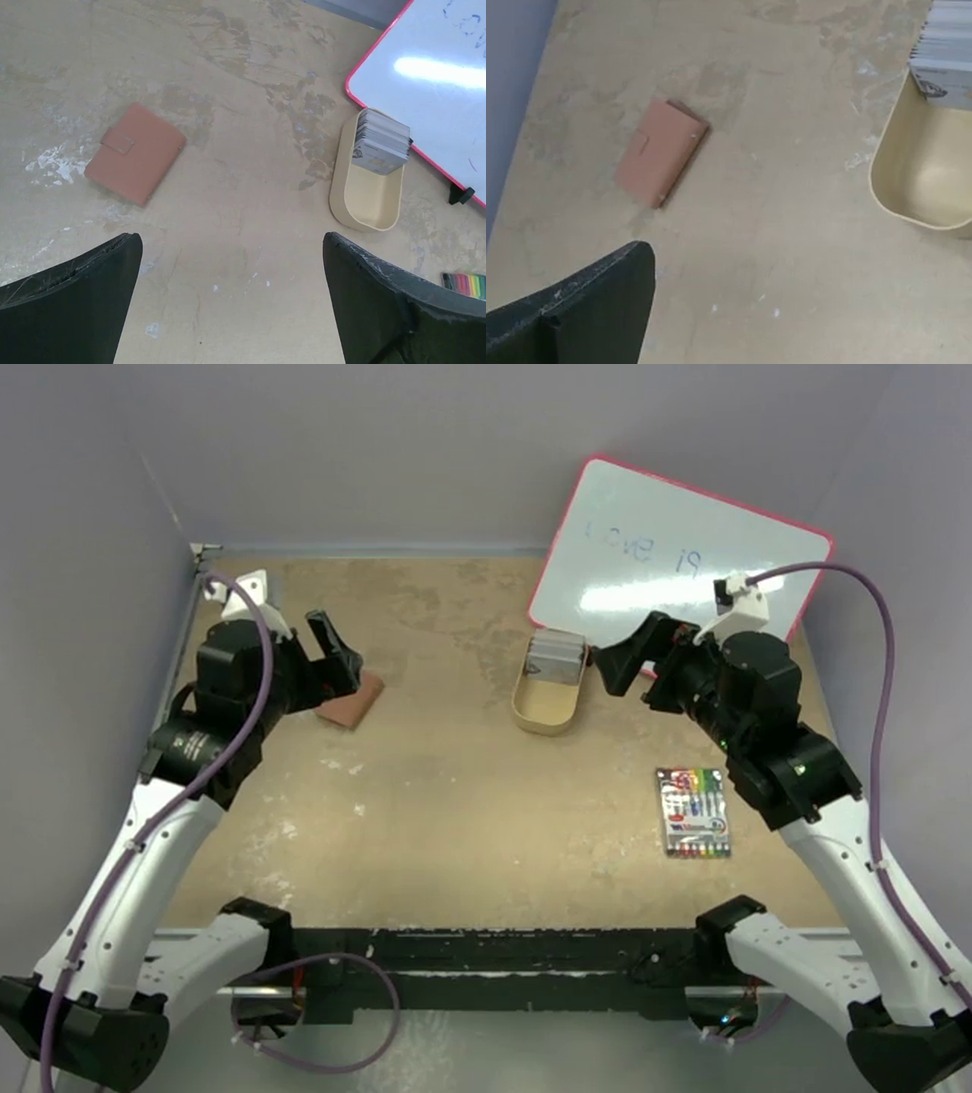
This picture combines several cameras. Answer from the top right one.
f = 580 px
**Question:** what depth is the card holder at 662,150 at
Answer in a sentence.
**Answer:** The estimated depth of the card holder at 662,150 from the camera is 62.6 centimetres.

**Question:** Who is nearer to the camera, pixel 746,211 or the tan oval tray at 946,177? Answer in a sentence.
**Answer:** Comparing pixel 746,211 and the tan oval tray at 946,177, the smaller distance from the camera belongs to the tan oval tray at 946,177.

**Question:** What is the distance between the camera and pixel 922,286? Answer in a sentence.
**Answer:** The distance between the lens and pixel 922,286 is 42.7 centimetres.

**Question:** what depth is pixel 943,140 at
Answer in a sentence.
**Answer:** The z-distance from the camera to pixel 943,140 is 44.6 centimetres.

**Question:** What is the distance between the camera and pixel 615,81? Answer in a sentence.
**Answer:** From where the picture was taken, pixel 615,81 is about 74.9 centimetres away.

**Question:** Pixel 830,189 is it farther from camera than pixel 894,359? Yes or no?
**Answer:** yes

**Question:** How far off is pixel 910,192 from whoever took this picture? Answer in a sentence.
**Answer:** Seen from the camera, pixel 910,192 lies at a depth of 45.1 centimetres.

